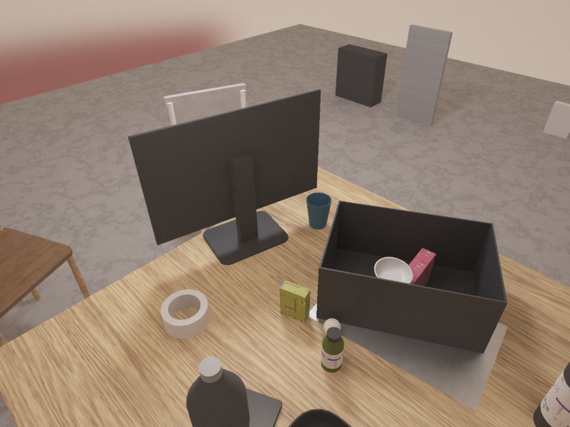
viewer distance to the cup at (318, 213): 48.3 in
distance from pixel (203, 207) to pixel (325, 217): 14.4 in
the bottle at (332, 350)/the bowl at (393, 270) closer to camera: the bottle
